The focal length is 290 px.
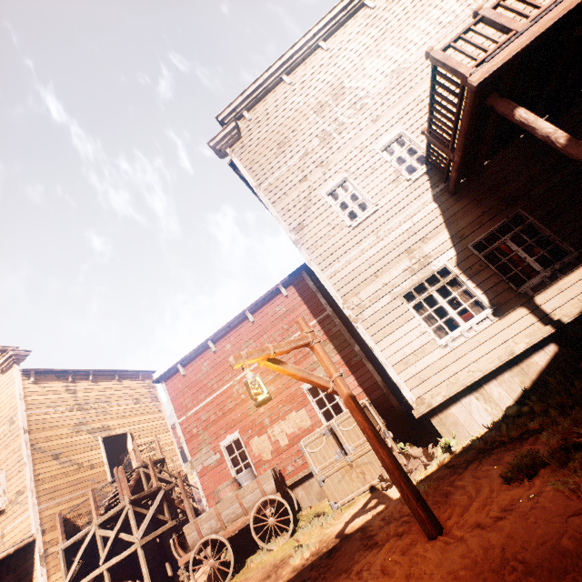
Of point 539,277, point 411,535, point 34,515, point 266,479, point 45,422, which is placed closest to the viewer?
point 411,535

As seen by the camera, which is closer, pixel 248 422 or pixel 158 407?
pixel 248 422

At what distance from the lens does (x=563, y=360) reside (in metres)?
5.96

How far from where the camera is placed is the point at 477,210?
7.17 metres

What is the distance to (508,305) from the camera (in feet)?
21.2

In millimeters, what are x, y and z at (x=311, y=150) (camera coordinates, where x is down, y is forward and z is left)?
(-4598, 9523, -670)

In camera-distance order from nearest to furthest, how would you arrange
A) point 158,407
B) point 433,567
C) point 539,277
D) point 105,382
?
point 433,567
point 539,277
point 105,382
point 158,407

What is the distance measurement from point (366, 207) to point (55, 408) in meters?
17.0

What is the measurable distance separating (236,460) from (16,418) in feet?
33.7

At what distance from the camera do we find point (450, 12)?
8914mm

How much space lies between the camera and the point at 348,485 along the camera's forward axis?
742 cm

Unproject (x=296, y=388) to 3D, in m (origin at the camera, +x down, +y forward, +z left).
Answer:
(3.59, 10.67, -0.18)

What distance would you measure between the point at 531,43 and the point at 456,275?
424cm

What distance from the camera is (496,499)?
356 centimetres

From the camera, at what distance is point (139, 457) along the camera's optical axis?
45.9 feet

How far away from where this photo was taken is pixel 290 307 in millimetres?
11570

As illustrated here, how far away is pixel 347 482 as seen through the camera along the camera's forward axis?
744 centimetres

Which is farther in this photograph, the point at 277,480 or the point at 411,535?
the point at 277,480

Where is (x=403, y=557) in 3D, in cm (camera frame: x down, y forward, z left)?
(335, 366, -141)

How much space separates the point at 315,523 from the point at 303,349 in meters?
5.17

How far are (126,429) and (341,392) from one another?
17.0 meters

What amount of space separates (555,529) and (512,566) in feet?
1.72
